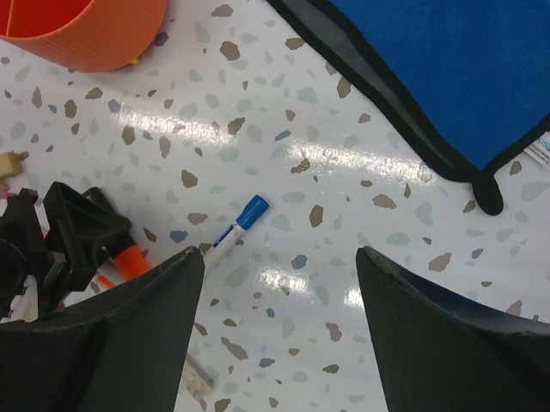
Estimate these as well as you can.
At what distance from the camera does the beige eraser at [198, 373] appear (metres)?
0.329 m
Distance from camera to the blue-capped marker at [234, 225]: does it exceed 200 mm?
Yes
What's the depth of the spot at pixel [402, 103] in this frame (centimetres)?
28.9 cm
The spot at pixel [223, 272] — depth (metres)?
0.328 m
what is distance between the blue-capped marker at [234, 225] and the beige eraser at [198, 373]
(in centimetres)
15.2 cm
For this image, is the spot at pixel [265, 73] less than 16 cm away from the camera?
No
